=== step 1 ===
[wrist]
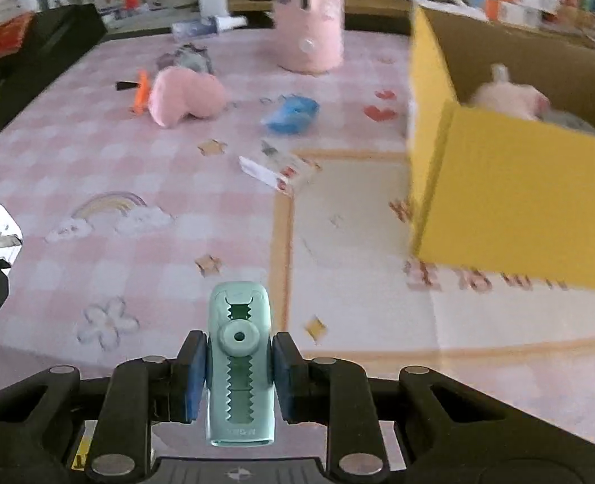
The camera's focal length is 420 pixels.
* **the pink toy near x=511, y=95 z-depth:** 12 in.
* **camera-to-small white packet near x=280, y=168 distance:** 13 in.
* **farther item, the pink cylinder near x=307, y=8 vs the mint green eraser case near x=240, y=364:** The pink cylinder.
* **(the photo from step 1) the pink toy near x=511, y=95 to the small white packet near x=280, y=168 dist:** 8 in.
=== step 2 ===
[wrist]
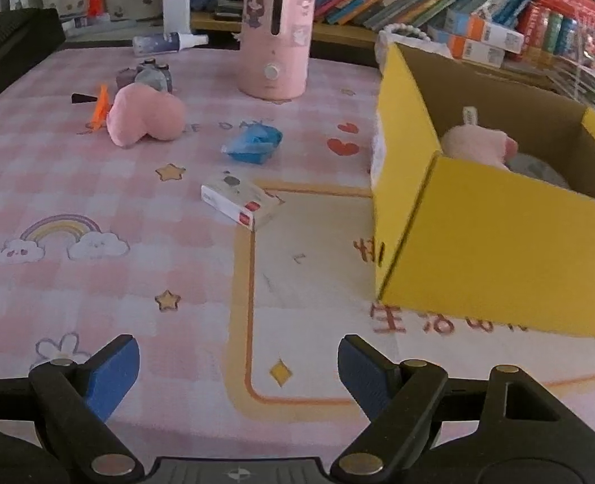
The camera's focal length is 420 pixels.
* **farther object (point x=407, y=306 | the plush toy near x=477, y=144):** The plush toy near x=477, y=144.
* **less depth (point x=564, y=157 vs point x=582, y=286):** Point x=582, y=286.
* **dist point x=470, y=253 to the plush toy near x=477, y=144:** 5 in.
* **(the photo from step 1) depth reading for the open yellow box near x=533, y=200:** 9 in.
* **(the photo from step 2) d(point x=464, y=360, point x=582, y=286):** 4 in.
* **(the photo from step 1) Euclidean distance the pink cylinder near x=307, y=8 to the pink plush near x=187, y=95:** 7 in.
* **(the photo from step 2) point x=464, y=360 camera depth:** 10 in.
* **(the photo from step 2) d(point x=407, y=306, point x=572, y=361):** 6 in.
